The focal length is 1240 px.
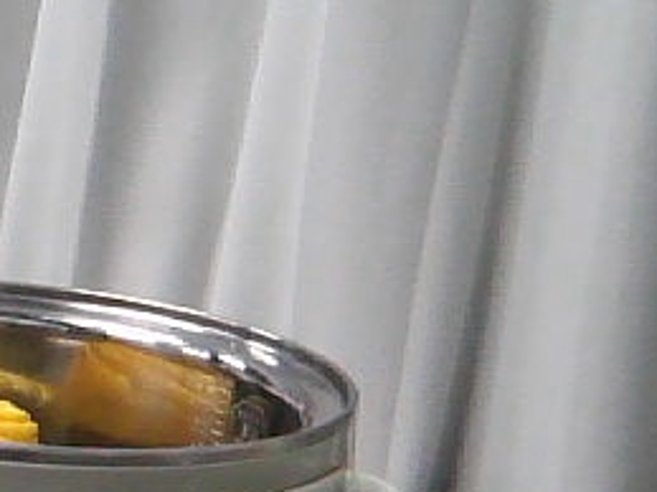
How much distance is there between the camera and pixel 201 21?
2.873ft

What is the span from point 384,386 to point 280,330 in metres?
0.082

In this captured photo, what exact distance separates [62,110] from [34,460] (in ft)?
2.021

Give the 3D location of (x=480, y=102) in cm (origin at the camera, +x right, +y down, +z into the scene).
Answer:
(8.7, -8.3, 75.1)

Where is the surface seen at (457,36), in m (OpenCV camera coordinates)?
(0.074, -0.122, 0.757)

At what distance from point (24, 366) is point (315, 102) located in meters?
0.322

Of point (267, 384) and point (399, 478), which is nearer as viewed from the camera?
point (267, 384)

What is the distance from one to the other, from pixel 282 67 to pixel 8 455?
533 mm

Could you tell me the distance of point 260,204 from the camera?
0.822 metres

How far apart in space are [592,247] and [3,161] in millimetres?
475

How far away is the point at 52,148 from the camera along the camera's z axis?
2.968 ft

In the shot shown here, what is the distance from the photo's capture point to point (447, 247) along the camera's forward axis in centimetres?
75.9

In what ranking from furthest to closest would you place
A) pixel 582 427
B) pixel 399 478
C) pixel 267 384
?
pixel 399 478
pixel 582 427
pixel 267 384

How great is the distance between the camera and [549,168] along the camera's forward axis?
0.723m

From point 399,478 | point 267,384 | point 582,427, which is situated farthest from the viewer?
point 399,478

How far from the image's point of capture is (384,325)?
0.765 m

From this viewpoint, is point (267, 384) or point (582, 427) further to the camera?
point (582, 427)

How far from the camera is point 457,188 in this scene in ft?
2.481

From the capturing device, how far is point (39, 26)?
0.912 meters

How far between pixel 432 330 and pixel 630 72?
18.3 centimetres

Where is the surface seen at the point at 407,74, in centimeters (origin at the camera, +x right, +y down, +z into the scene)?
(4.5, -10.1, 75.8)

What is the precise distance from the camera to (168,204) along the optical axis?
0.881 metres
